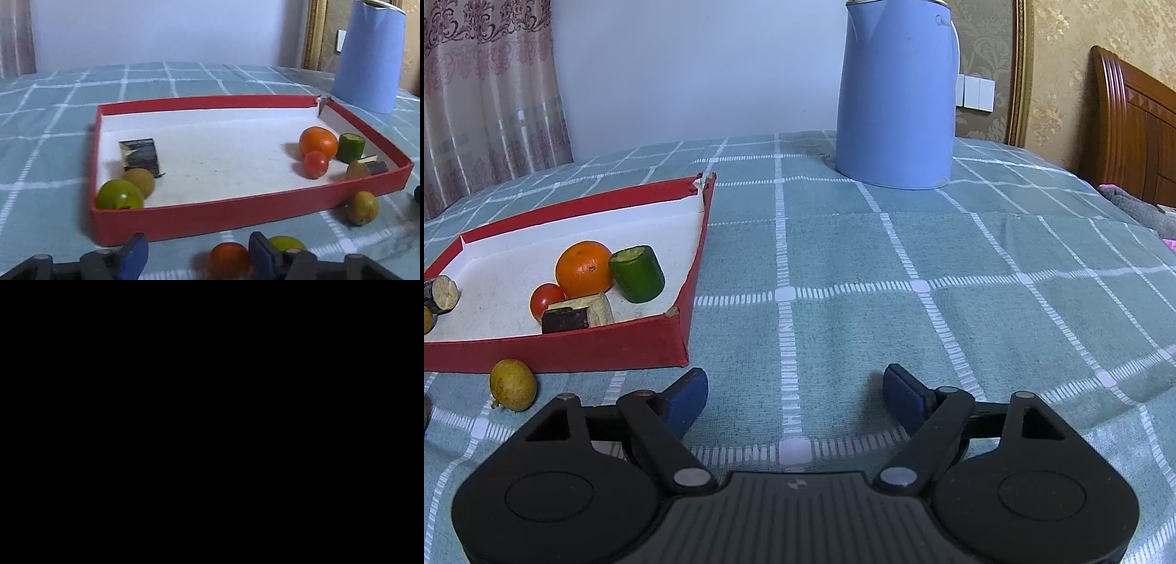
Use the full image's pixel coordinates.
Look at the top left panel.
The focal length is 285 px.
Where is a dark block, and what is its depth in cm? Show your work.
Location: (141, 156)
Edge pixels: (122, 162), (157, 156)
Size in pixels = sqrt((157 - 122)^2 + (162 - 156)^2) = 36 px
True size: about 2.9 cm
Depth = focal length * true size / size in pixels = 285 * 2.9 / 36 = 23.0 cm
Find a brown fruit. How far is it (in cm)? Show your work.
Location: (141, 180)
Edge pixels: (130, 169), (153, 191)
Size in pixels = sqrt((153 - 130)^2 + (191 - 169)^2) = 32 px
True size: about 2.5 cm
Depth = focal length * true size / size in pixels = 285 * 2.5 / 32 = 22.3 cm
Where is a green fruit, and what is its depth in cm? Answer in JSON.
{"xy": [118, 196], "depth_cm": 18.1}
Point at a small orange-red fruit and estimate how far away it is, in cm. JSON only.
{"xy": [229, 262], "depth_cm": 15.0}
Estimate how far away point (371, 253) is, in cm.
18.4
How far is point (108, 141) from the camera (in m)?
0.303
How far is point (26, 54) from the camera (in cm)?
109.4
